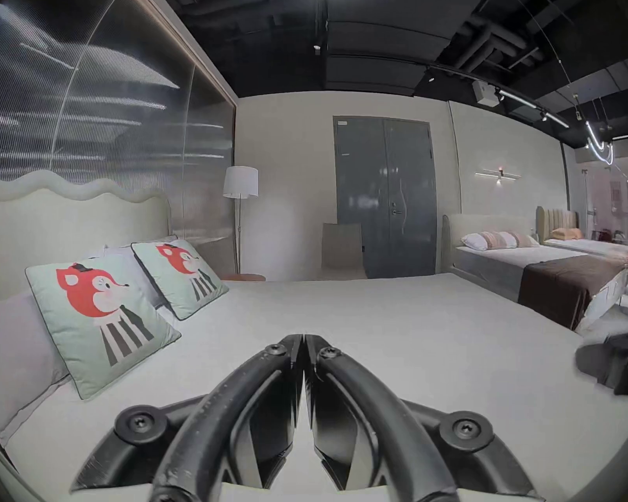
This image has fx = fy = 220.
[request] In this image, which is closer: the surface at (445, 258) or the surface at (362, 323)?
[reply] The surface at (362, 323)
[request] Hey, which is nearer the camera, the surface at (328, 79) or the surface at (176, 120)?
[reply] The surface at (176, 120)
[request] Tell me the distance from the viewpoint to the surface at (218, 123). I need it in meters. No need to be exact.
[reply] 2.2 m
[request] What is the depth value of the surface at (357, 196)? I need it in meters. No need to be exact.
[reply] 2.8 m
[request] Tell me the distance from the viewpoint to the surface at (391, 200). I need it in meters. No need to be exact.
[reply] 2.8 m
[request] The surface at (445, 258) from the surface at (218, 123), distance? I need it in meters. No need to be exact.
[reply] 3.5 m
